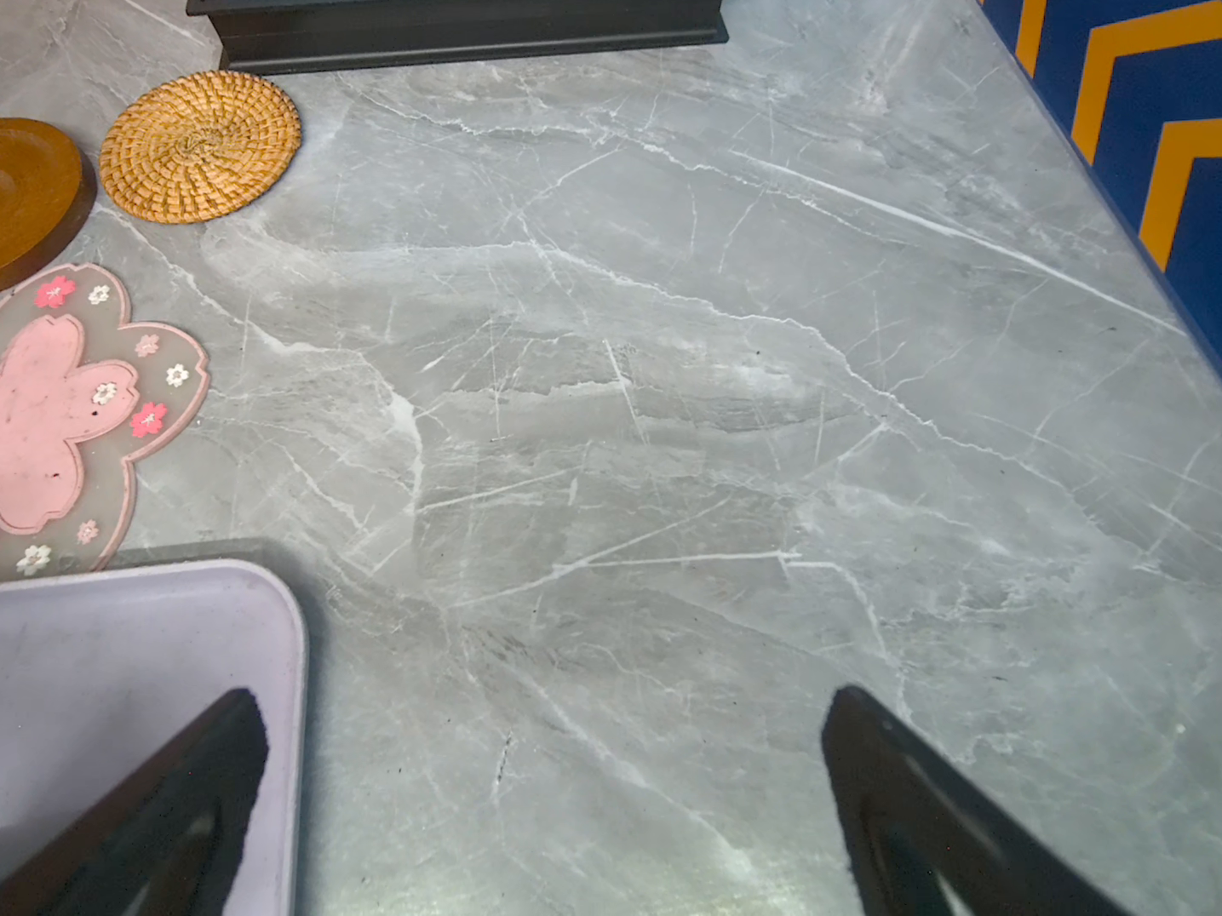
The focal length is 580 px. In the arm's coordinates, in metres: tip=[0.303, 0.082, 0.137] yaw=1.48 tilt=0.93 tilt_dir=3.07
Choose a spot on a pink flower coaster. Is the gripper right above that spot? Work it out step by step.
Pink flower coaster: pixel (2, 420)
Spot straight below the gripper: (545, 705)
Error right in the picture ~ -0.239 m
Error up in the picture ~ 0.105 m
Picture right, in the arm's axes = (cos(yaw), sin(yaw)) = (cos(1.48), sin(1.48)) = (0.091, 0.996)
Picture up, in the arm's axes = (-sin(yaw), cos(yaw)) = (-0.996, 0.091)
Move = error right * picture right + error up * picture up = -0.239 * (0.091, 0.996) + 0.105 * (-0.996, 0.091) = (-0.126, -0.228) m
New position = tip + move = (0.303, 0.082) + (-0.126, -0.228) = (0.177, -0.146) m
Distance to move = sqrt((-0.126)**2 + (-0.228)**2) = 0.260 m
Lined up (within 0.02 m)? 0.260 >= 0.02, so no
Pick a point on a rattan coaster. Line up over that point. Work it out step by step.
Rattan coaster: pixel (201, 144)
Spot straight below the gripper: (545, 705)
Error right in the picture ~ -0.190 m
Error up in the picture ~ 0.261 m
Picture right, in the arm's axes = (cos(yaw), sin(yaw)) = (cos(1.48), sin(1.48)) = (0.091, 0.996)
Picture up, in the arm's axes = (-sin(yaw), cos(yaw)) = (-0.996, 0.091)
Move = error right * picture right + error up * picture up = -0.190 * (0.091, 0.996) + 0.261 * (-0.996, 0.091) = (-0.277, -0.165) m
New position = tip + move = (0.303, 0.082) + (-0.277, -0.165) = (0.026, -0.083) m
Distance to move = sqrt((-0.277)**2 + (-0.165)**2) = 0.322 m
Lined up before moving (within 0.02 m)? 0.322 >= 0.02, so no
